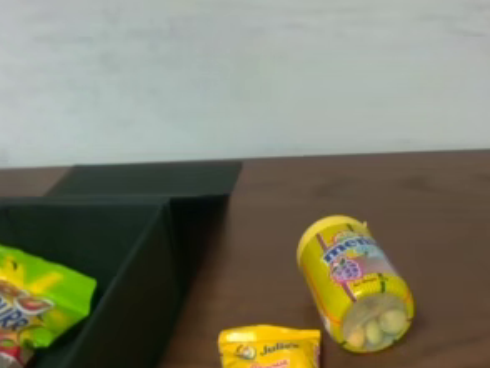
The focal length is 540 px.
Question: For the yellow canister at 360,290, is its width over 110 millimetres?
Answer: No

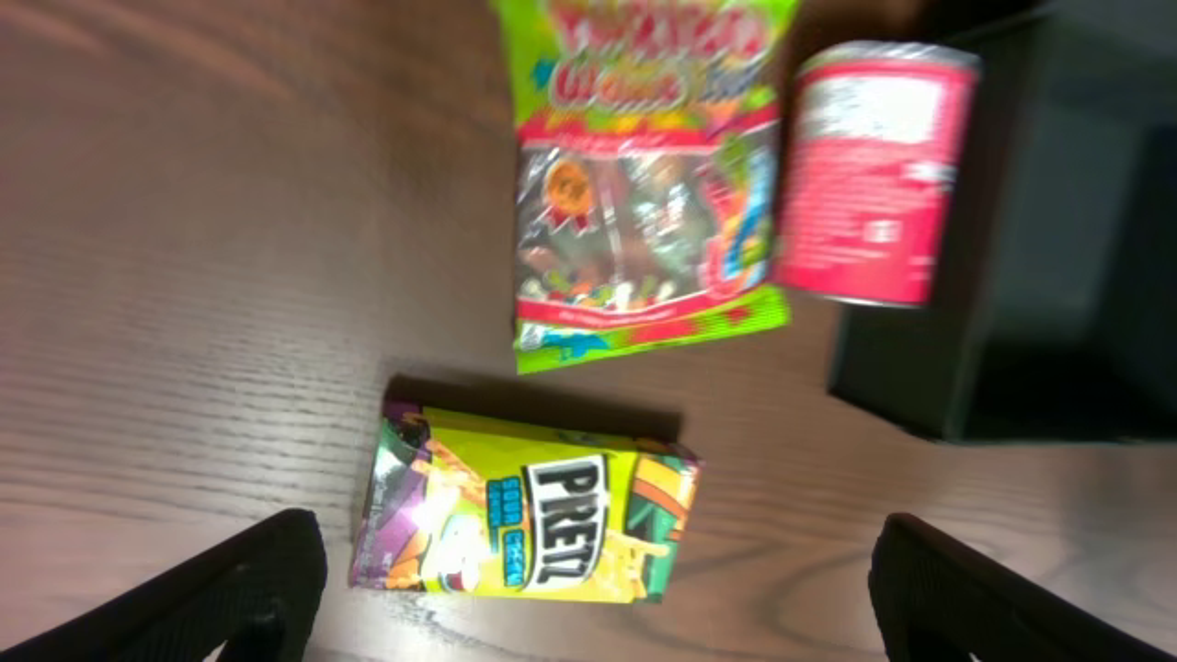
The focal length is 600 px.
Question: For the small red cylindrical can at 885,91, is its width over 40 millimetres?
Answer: Yes

